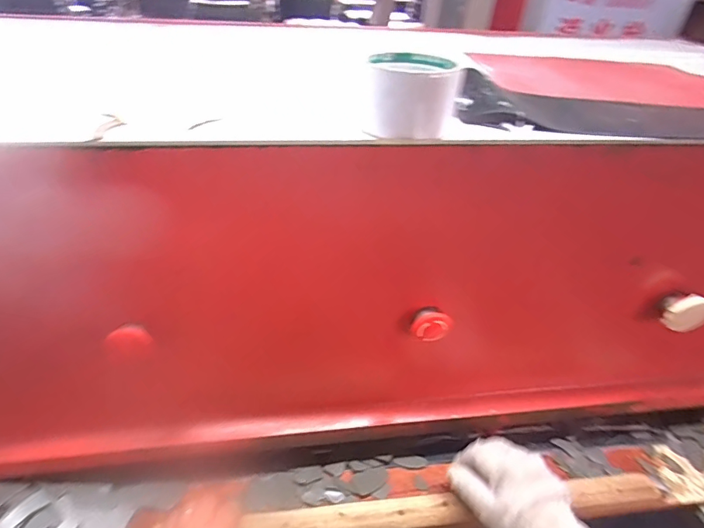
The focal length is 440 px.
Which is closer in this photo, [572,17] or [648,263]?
[648,263]

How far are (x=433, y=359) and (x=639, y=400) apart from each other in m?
0.27

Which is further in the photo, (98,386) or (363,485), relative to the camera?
(363,485)

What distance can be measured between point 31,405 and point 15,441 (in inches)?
1.57

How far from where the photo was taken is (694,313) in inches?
19.71

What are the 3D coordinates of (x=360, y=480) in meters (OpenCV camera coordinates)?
(0.009, 0.272, 0.550)

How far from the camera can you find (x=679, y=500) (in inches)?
22.86

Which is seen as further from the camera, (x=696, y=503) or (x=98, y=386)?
(x=696, y=503)

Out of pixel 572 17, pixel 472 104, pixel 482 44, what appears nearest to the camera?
pixel 472 104

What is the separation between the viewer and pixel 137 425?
1.587 feet

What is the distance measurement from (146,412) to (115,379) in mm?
52

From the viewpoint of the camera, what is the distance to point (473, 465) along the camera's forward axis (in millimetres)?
500

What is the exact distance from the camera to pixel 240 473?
539 mm

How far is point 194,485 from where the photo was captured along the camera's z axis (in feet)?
1.71

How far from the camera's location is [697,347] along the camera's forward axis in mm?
639

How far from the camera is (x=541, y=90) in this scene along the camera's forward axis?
0.60m

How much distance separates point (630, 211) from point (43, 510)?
72.5 cm

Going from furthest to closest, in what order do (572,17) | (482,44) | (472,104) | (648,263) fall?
(572,17) > (482,44) > (648,263) > (472,104)

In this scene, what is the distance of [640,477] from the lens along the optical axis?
1.881 feet

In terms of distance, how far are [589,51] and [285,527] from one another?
0.97 metres

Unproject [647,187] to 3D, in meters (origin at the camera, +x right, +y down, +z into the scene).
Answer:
(0.291, -0.076, 0.453)

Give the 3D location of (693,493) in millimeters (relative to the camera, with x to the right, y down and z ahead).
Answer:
(437, 296, 592)

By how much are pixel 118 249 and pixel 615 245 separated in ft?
1.98
